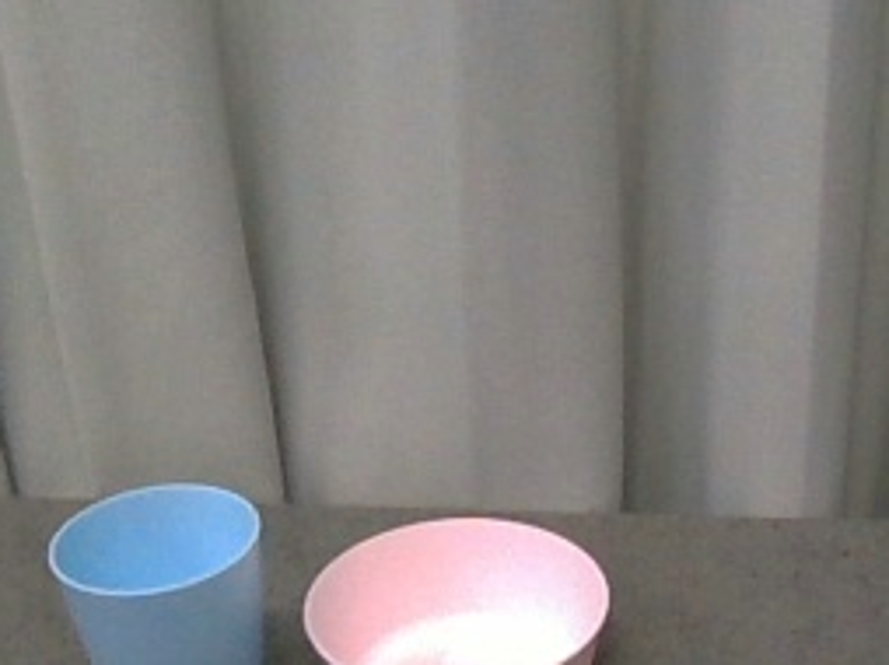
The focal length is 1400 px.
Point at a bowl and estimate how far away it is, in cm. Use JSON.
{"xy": [460, 624], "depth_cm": 59.6}
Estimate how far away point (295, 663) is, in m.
0.584
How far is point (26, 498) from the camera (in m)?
0.702
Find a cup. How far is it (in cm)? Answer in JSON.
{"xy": [187, 663], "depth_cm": 51.2}
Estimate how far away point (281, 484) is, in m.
0.707
